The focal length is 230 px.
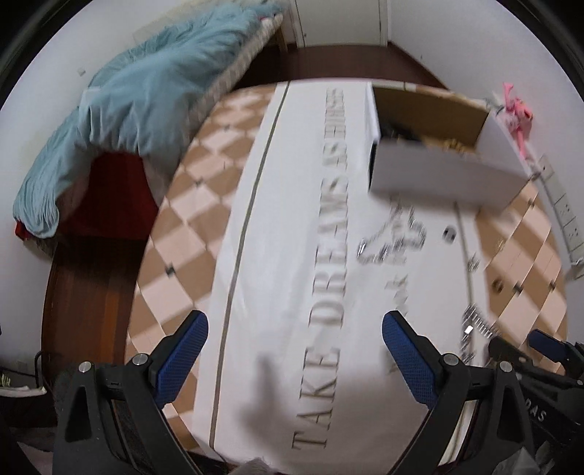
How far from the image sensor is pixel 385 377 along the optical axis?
5.83 inches

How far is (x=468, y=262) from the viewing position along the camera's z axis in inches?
6.73

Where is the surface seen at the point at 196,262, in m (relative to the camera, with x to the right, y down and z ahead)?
(-0.102, 0.015, 0.220)

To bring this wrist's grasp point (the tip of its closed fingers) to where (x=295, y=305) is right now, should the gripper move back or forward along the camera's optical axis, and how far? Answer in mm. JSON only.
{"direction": "forward", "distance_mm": 56}

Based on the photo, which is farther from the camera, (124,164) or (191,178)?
(124,164)

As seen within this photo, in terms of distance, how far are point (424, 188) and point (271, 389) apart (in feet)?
0.767

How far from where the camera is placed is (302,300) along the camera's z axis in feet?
0.614

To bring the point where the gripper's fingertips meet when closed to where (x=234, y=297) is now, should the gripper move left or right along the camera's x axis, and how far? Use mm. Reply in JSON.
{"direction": "left", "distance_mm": 54}

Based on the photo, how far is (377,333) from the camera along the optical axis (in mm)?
165

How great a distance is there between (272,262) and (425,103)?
265 millimetres

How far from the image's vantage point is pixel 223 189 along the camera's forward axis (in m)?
0.256

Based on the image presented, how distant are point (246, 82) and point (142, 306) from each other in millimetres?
1718

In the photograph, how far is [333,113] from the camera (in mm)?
288

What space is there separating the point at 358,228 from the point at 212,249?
147 millimetres

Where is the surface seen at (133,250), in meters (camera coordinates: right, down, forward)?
(-0.724, 0.012, 0.827)

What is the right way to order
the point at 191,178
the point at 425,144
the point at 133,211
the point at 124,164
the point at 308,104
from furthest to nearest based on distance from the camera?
the point at 133,211 → the point at 124,164 → the point at 308,104 → the point at 191,178 → the point at 425,144

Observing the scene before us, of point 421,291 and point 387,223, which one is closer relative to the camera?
point 421,291

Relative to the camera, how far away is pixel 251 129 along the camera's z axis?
0.299 meters

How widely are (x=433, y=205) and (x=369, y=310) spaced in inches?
5.19

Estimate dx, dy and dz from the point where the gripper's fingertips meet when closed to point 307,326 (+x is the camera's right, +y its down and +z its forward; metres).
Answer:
(0.012, 0.030, 0.047)

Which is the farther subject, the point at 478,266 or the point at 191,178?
the point at 191,178

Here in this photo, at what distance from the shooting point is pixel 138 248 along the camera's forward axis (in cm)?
82.6

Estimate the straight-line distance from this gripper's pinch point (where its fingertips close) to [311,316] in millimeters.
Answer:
57

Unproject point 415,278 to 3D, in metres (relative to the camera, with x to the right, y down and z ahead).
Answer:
(0.108, 0.027, 0.177)

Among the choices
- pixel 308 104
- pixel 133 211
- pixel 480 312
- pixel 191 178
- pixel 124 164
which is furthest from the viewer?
pixel 133 211

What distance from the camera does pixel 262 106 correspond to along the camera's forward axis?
1.073ft

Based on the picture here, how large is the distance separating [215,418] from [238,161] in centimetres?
29.4
